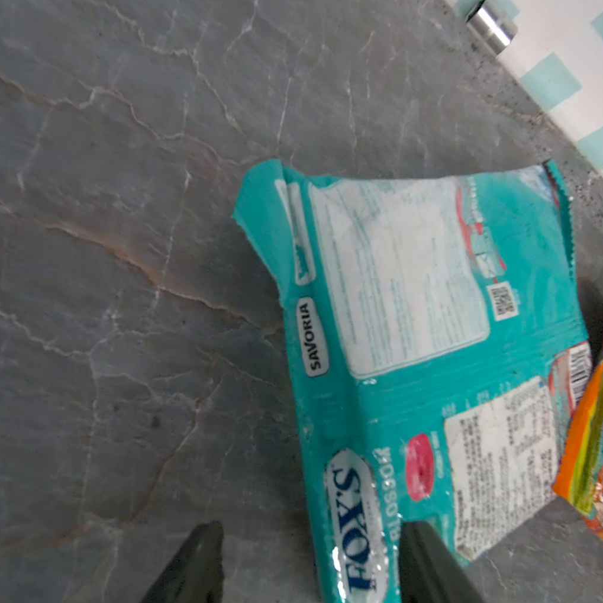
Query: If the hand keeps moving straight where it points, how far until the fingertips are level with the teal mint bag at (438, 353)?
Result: Close to 4.6 centimeters.
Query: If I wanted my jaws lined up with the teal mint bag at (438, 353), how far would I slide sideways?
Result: 4.2 centimeters to the right, roughly.
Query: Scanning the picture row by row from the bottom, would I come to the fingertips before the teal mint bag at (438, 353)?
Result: Yes.
